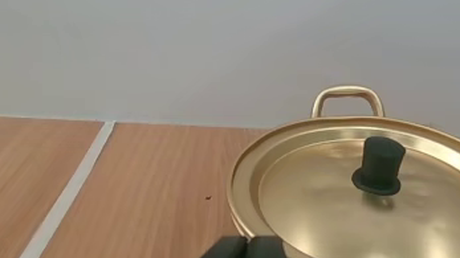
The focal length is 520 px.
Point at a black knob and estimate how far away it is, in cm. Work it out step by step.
Location: (383, 152)
Edges: (374, 194), (383, 136)
Size in the image = √((383 − 374)² + (194 − 136)²) = 59 px
Actual size ≈ 3.2 cm
Distance = focal length × actual size ÷ size in the image = 520 × 3.2 ÷ 59 = 28.2 cm
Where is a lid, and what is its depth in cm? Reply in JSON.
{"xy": [378, 201], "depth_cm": 27.4}
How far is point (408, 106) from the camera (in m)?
0.495
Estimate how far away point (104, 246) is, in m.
0.337
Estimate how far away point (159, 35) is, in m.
0.451
